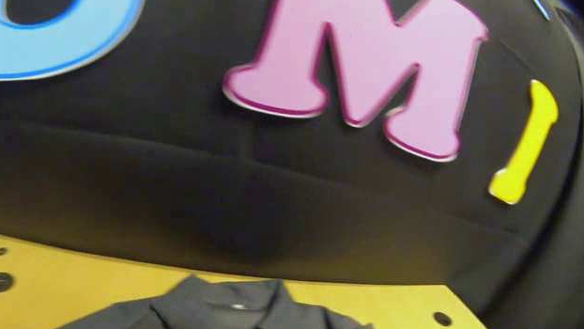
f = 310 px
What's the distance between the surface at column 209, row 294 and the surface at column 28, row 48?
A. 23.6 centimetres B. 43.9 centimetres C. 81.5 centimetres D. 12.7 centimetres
B. 43.9 centimetres
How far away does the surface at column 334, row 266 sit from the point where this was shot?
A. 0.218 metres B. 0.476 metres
B. 0.476 metres
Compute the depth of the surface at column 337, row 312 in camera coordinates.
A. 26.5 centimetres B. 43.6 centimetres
B. 43.6 centimetres
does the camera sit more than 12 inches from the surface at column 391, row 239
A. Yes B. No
A. Yes
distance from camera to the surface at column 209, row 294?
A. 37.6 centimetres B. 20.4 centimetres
A. 37.6 centimetres
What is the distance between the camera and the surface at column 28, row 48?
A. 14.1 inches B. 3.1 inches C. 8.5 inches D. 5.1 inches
C. 8.5 inches
